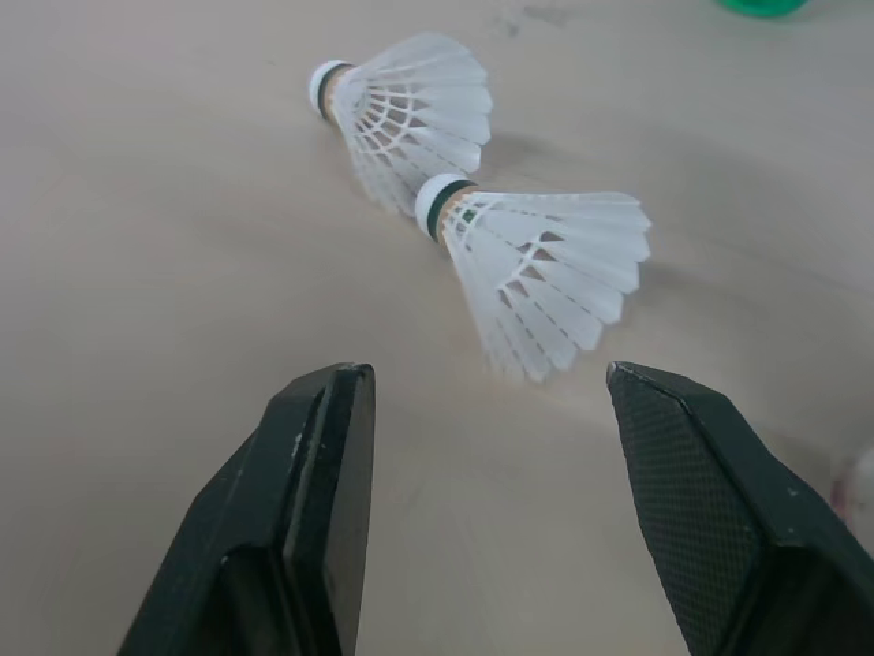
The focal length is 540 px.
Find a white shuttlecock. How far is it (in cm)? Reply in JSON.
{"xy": [411, 110], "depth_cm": 21.2}
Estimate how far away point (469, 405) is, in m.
0.146
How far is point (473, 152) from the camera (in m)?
0.209
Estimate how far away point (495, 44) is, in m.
0.261
